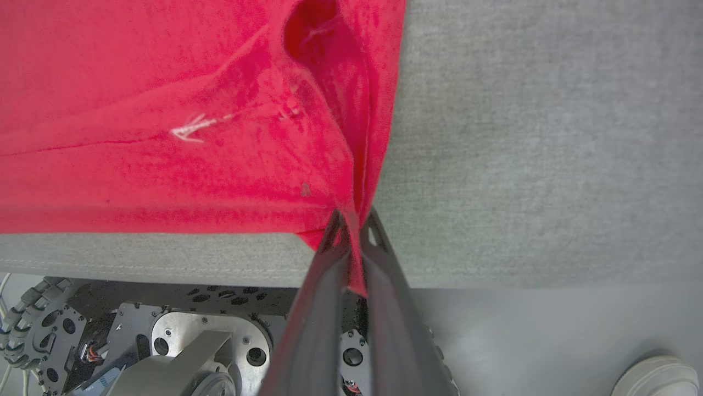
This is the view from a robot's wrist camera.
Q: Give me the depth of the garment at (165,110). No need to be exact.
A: 4 inches
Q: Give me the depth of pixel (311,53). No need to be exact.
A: 4 inches
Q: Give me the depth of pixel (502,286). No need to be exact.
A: 5 inches
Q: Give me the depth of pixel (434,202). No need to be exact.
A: 4 inches
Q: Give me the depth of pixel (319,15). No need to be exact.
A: 4 inches
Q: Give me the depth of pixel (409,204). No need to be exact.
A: 5 inches
